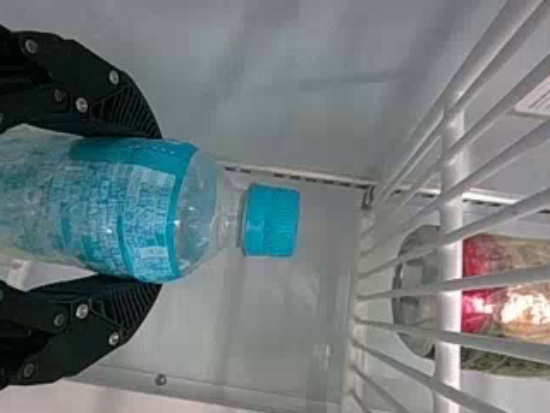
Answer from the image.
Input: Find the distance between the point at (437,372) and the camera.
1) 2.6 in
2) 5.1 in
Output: 2
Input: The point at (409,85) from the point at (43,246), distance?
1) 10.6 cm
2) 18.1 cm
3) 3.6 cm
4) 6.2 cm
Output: 2
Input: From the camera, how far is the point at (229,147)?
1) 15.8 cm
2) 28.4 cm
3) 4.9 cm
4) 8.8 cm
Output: 2
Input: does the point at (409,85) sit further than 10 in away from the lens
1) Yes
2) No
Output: 2
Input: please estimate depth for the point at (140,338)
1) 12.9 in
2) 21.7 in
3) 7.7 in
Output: 1
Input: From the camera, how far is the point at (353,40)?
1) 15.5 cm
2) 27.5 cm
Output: 1
